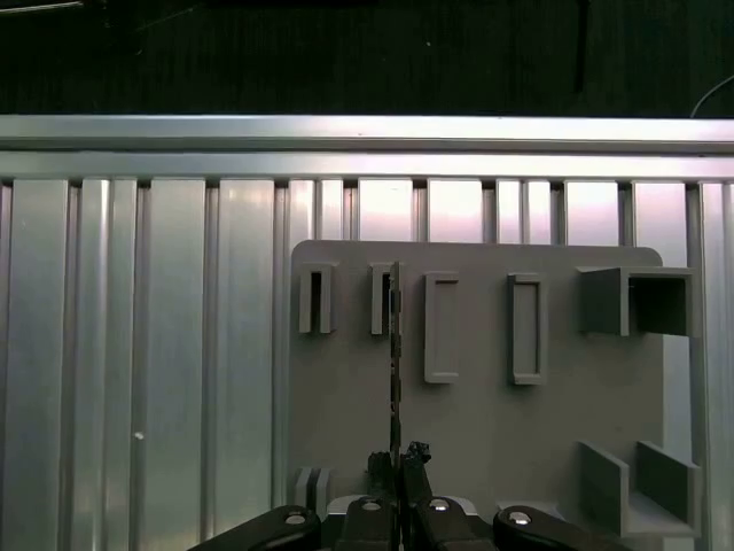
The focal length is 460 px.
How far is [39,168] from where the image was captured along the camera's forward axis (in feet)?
0.84

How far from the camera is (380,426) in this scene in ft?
0.81

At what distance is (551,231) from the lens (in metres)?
0.26

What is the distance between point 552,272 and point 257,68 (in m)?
1.05

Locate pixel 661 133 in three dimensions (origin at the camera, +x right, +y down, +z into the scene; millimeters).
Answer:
(171, -86, 260)

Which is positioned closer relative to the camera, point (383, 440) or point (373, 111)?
point (383, 440)

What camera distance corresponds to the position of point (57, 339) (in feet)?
0.83

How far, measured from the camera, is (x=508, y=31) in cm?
111.0

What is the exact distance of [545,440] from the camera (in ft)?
0.81

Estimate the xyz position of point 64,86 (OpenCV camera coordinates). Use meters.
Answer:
(-0.727, -0.471, 1.086)

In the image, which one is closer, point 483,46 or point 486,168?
point 486,168

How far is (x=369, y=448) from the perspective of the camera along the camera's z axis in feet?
0.81

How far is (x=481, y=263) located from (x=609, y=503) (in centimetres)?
13.5

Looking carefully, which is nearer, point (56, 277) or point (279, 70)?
point (56, 277)

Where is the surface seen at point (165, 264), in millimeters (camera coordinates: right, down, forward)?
(-113, -10, 257)

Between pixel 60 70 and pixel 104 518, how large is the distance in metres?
1.21

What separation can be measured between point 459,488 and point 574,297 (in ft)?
0.40

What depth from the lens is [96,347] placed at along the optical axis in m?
0.26

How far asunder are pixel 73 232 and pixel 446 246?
0.21 metres

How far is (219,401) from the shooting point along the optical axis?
254 millimetres

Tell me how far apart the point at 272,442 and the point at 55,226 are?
0.17 m
